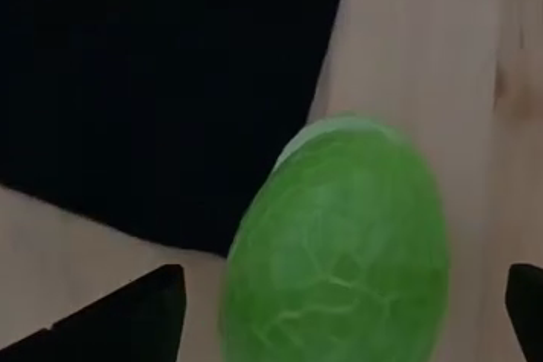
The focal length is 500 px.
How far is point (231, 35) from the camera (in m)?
0.14
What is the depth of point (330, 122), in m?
0.14
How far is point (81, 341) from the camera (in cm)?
7.0
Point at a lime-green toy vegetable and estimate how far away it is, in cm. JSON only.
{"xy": [337, 298], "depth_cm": 10.7}
